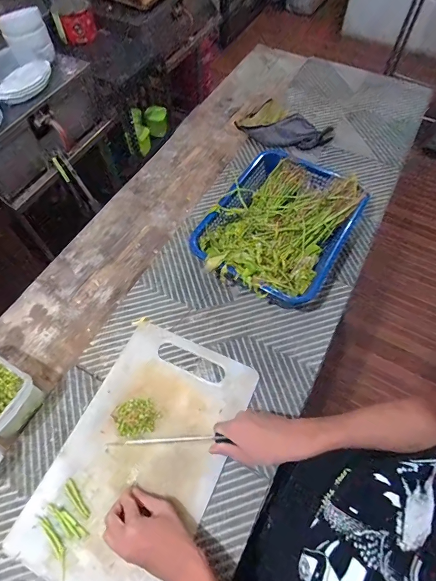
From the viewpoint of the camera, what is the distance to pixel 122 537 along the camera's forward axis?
0.46m

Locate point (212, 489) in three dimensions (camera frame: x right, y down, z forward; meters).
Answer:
(-0.009, 0.311, 0.538)

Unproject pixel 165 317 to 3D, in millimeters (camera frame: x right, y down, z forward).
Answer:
(-103, 53, 678)

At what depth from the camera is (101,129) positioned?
55.53 inches

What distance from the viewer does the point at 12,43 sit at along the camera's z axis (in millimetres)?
1129

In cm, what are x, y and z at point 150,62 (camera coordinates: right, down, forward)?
(-29.0, -97.5, 147.4)

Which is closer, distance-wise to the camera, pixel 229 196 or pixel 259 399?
pixel 259 399

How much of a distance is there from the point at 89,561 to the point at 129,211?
65.5cm

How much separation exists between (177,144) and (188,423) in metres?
0.73

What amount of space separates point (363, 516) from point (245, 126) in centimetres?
89.4

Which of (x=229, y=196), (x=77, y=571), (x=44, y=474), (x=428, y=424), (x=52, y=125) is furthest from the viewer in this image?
(x=52, y=125)

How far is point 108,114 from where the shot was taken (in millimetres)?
1369

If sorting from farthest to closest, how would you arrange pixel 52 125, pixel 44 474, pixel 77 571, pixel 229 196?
pixel 52 125, pixel 229 196, pixel 44 474, pixel 77 571

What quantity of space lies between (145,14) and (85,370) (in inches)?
56.43

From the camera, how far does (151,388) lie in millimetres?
607

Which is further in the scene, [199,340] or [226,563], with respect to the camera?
[199,340]

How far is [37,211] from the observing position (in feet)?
4.31

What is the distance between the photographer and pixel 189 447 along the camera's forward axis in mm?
564

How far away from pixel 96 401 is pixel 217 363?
8.54 inches

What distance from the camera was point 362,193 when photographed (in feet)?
2.38

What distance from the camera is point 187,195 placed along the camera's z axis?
0.83 metres

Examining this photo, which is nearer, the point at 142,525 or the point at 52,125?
the point at 142,525

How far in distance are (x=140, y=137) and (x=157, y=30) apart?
0.42 metres
